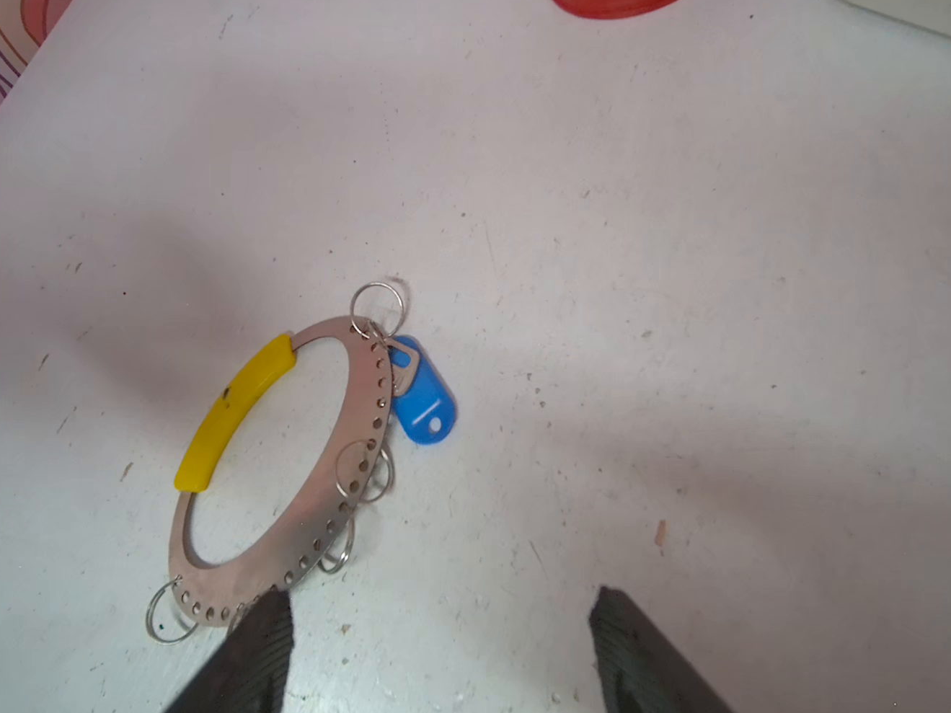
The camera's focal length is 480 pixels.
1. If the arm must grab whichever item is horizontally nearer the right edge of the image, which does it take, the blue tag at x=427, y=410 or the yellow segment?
the blue tag
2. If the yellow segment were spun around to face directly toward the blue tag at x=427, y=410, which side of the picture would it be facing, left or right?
right
